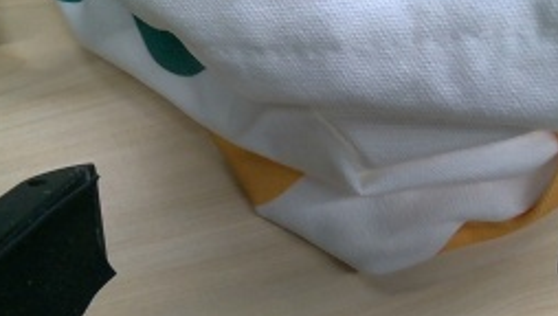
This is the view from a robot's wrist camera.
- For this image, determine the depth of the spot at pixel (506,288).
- approx. 17.1 centimetres
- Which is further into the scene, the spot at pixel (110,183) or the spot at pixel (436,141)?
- the spot at pixel (110,183)
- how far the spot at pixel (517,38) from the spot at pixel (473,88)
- approx. 1.3 centimetres
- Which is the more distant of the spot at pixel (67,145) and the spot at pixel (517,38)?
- the spot at pixel (67,145)
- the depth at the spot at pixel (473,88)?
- approx. 10.3 centimetres
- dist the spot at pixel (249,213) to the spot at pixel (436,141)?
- approx. 8.2 centimetres
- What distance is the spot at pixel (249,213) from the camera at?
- approx. 17.9 centimetres
